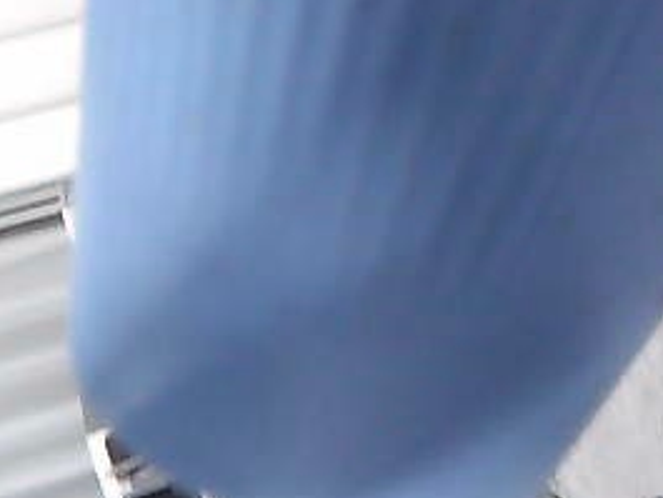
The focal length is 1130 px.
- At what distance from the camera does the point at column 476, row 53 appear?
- 8.7 centimeters.
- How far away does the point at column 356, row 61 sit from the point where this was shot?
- 8.8 centimeters.
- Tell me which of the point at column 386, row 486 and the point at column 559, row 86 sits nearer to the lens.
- The point at column 559, row 86.
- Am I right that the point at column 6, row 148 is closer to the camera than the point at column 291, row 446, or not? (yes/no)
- No.
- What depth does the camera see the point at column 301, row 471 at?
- 11.6 centimeters.
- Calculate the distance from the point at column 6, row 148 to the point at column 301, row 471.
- 201.2 centimeters.
